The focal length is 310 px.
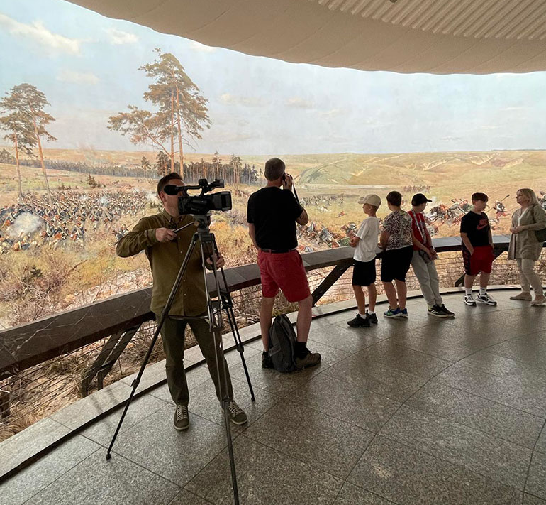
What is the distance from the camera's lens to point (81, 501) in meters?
1.23

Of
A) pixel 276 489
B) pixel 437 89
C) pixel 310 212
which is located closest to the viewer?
pixel 276 489

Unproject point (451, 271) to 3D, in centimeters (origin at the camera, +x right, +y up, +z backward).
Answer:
(396, -41, -725)

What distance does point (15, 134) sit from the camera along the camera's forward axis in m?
6.02

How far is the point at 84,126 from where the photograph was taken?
25.8 ft

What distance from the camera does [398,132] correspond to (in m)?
16.6

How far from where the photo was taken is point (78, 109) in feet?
26.1

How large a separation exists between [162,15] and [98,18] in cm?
998

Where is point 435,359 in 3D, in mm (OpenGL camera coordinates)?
(1162, -762, -2360)

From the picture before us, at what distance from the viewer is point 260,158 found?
12257 mm

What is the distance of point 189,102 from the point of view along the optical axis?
9308 mm

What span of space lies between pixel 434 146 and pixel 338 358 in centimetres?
1682

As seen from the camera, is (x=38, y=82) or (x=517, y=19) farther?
(x=38, y=82)

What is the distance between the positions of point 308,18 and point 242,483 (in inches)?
136

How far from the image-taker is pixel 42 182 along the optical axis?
627 cm

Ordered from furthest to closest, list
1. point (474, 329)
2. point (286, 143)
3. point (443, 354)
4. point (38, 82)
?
point (286, 143) > point (38, 82) > point (474, 329) > point (443, 354)

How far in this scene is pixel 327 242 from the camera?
11.2 meters

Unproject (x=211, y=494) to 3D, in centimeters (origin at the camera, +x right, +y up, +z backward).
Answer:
(-25, -96, -127)

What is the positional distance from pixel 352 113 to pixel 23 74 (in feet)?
46.1

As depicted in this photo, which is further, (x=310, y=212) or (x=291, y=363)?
(x=310, y=212)

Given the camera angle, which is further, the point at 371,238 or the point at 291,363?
the point at 371,238

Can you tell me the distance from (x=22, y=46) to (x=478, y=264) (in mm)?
10165

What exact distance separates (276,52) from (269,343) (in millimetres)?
2888
